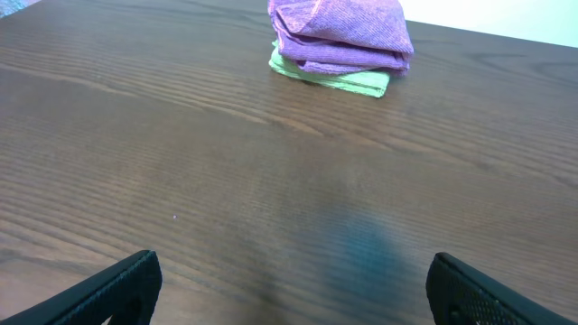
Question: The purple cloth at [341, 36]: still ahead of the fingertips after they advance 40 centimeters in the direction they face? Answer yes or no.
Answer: no

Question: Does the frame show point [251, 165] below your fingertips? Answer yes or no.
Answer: No.

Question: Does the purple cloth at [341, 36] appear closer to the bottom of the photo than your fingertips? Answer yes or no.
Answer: No.

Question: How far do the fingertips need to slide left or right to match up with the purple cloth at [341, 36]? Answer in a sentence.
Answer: Laterally, the purple cloth at [341, 36] lies away from the gripper tips by 53 millimeters to the right.

